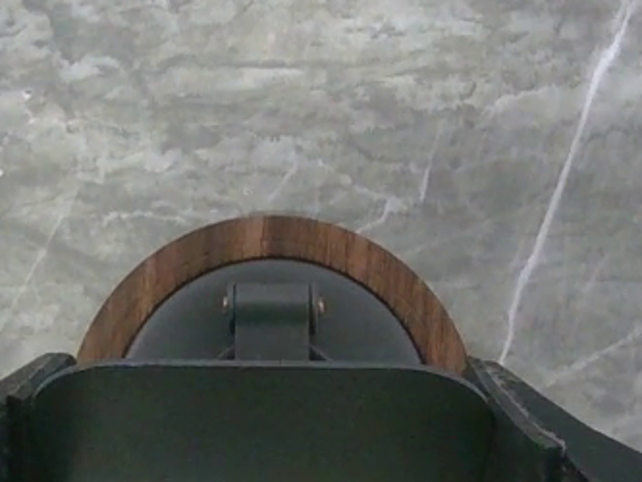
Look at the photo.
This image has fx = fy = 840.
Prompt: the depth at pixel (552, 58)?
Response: Pixel (552, 58) is at a depth of 219mm.

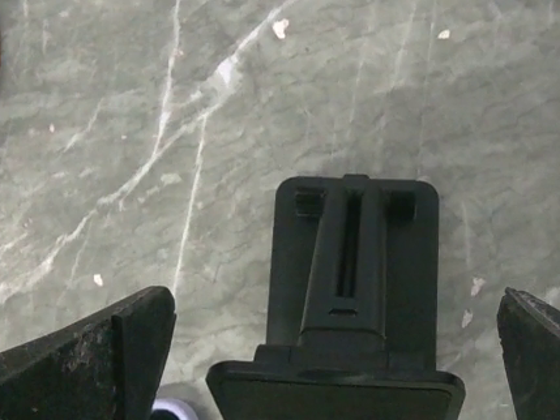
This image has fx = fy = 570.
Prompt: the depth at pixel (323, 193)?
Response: Pixel (323, 193) is at a depth of 228mm.

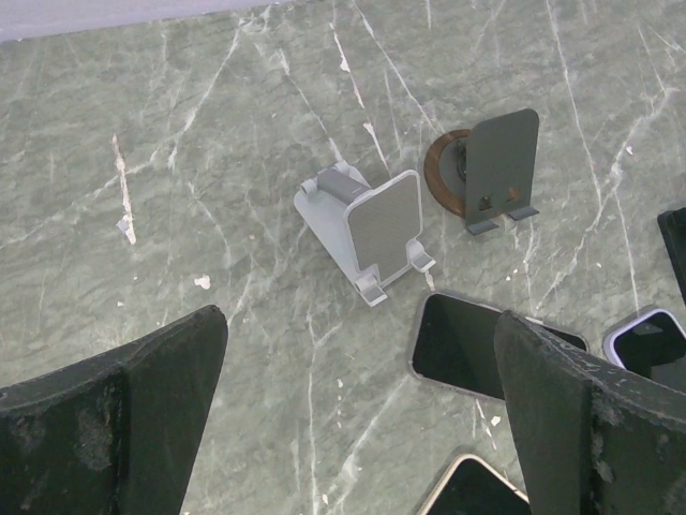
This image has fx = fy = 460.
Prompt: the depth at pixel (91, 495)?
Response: Pixel (91, 495) is at a depth of 83mm.

